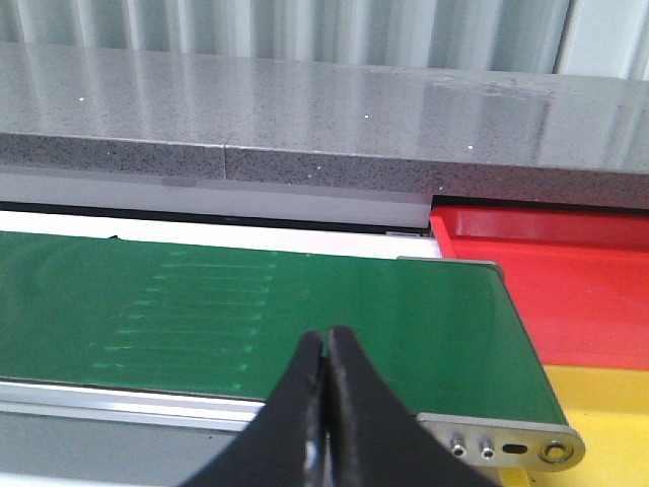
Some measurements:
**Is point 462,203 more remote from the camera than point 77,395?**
yes

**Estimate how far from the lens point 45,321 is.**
296 millimetres

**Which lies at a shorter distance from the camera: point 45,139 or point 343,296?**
point 343,296

